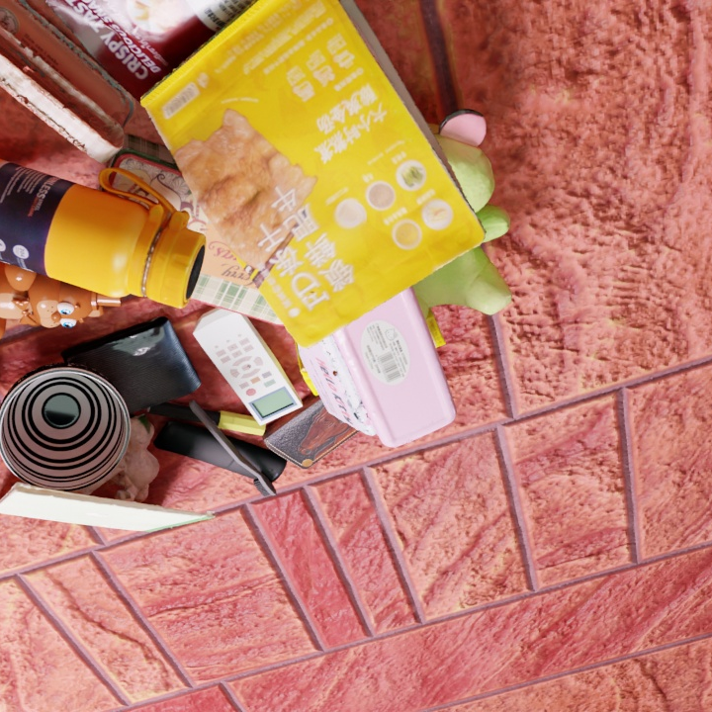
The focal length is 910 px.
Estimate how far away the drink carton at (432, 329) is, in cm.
86.7
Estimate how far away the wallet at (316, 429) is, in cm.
95.6
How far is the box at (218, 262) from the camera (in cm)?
78.1
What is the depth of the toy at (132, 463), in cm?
92.5
